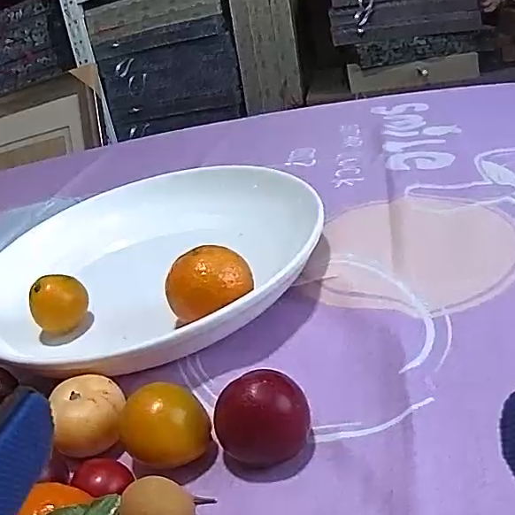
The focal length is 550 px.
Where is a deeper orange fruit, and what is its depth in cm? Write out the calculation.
Position in the image: (206, 279)
Opposite edges: (166, 298), (244, 260)
Span in the image = √((244 − 166)² + (298 − 260)²) = 87 px
Actual span ≈ 4.7 cm
Depth = focal length × actual span / span in the image = 550 × 4.7 / 87 = 29.7 cm
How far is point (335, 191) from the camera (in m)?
0.465
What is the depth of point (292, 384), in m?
0.219
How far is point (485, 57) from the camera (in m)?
1.326
